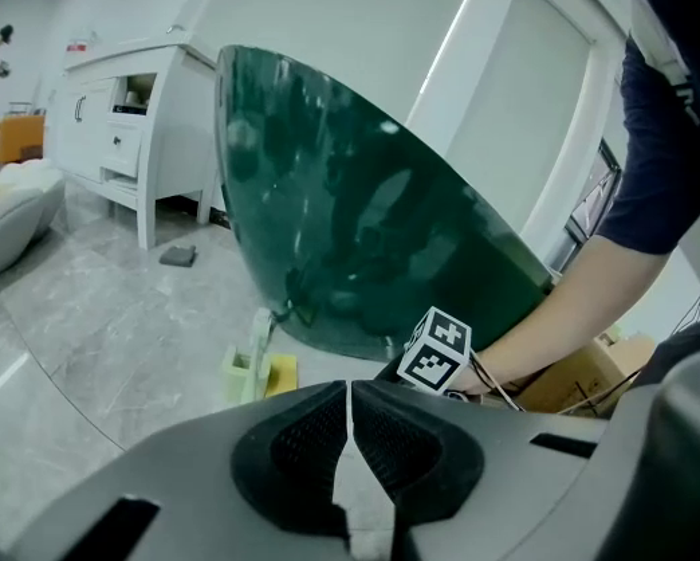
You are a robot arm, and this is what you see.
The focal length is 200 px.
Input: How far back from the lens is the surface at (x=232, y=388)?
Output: Approx. 34.0 centimetres
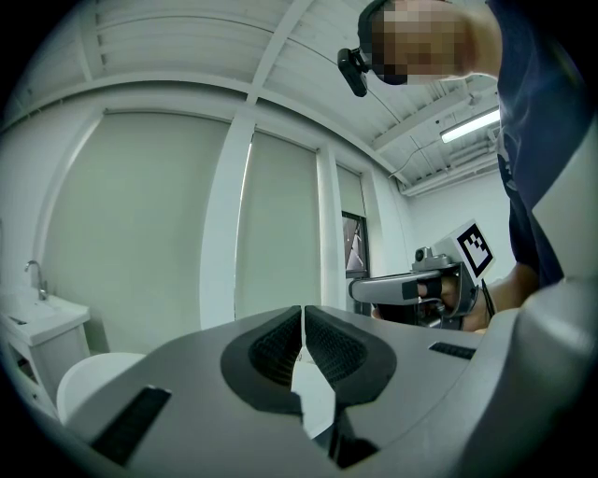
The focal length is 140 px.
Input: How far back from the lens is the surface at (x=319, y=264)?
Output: Approx. 132.9 centimetres
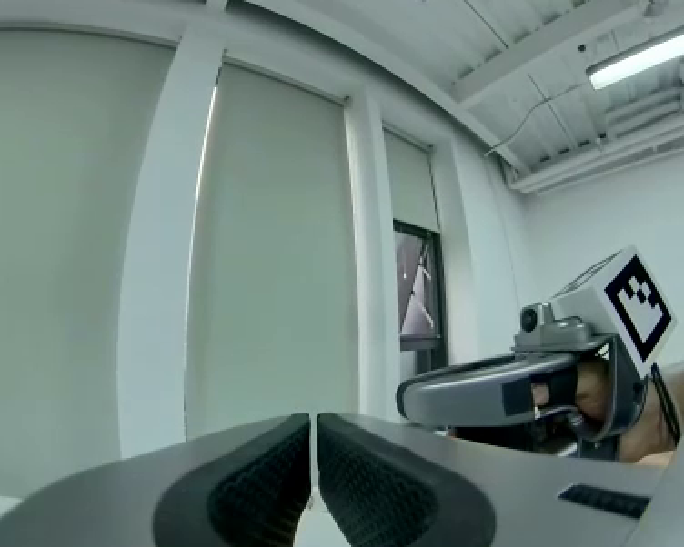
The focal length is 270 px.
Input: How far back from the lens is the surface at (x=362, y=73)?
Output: Approx. 154.3 centimetres
